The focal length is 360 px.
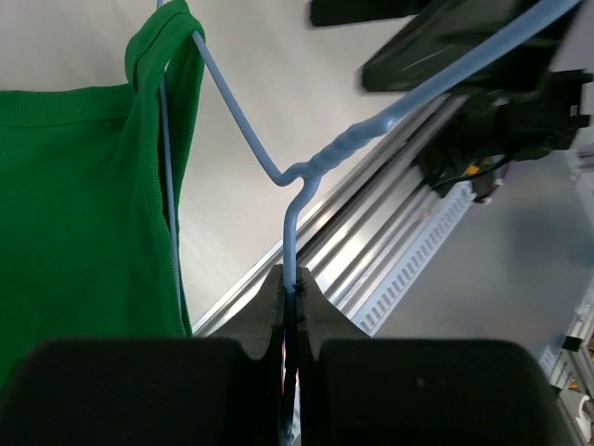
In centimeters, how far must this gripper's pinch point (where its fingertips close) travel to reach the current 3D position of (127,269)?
16.2

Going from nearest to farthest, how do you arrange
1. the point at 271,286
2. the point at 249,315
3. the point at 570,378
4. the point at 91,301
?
the point at 249,315
the point at 271,286
the point at 91,301
the point at 570,378

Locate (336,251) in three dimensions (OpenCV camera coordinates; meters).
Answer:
(0.042, 0.027, 0.400)

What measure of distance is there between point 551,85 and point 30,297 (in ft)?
1.714

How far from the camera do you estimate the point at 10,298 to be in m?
0.245

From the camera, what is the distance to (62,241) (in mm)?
258

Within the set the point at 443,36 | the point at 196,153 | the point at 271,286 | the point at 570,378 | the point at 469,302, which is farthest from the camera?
the point at 570,378

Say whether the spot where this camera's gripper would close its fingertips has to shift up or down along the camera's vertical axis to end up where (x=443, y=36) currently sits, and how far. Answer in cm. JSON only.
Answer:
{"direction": "up", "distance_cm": 9.7}

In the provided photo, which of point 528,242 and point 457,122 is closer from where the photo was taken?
point 457,122

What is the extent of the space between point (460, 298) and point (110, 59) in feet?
1.653

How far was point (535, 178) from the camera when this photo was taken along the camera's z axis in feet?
2.065

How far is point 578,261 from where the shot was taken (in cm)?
71.7

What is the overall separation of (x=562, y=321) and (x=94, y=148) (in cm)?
80.9

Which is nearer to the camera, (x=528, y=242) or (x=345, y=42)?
(x=345, y=42)

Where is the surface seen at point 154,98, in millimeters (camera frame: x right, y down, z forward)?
(-76, -68, 189)

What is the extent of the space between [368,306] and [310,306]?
1.125 ft

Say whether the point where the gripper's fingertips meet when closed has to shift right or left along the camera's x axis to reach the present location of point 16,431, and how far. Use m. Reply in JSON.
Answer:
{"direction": "left", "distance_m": 0.021}

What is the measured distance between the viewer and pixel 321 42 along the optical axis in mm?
389

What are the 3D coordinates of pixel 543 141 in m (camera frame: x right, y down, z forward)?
(0.273, -0.094, 0.398)

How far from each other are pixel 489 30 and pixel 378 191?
28.6 centimetres

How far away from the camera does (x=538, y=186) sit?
635 mm

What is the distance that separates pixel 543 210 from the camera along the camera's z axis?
644mm

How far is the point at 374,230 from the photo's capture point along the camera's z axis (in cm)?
42.9

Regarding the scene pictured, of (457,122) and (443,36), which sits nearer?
(443,36)

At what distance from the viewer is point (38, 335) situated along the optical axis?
253 mm

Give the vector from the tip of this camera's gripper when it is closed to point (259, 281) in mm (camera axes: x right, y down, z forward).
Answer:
(-36, 34, 201)

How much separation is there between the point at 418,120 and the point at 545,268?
15.78 inches
